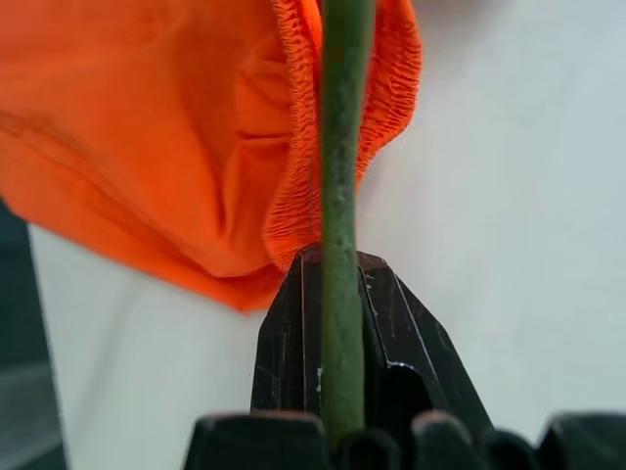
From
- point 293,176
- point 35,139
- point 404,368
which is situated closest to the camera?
point 404,368

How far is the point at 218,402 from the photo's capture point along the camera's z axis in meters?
0.185

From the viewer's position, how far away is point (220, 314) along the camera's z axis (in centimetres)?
18.4

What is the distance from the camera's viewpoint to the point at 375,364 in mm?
60

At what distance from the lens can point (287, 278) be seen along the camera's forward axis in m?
0.074

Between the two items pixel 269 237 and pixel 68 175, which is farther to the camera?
pixel 68 175

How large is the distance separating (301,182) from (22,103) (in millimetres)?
149

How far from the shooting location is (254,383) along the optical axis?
6.0 cm

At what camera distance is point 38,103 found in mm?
158

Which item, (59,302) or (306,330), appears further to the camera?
(59,302)

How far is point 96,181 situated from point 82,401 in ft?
0.336

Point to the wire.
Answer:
(337, 197)

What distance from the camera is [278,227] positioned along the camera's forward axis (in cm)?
10.4

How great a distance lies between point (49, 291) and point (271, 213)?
14.0 cm

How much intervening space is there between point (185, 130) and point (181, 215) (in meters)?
0.036

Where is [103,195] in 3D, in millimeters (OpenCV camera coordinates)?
(-94, -18, 176)

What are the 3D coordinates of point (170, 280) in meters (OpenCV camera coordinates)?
(-0.064, 0.021, 0.181)

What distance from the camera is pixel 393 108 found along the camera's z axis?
92mm
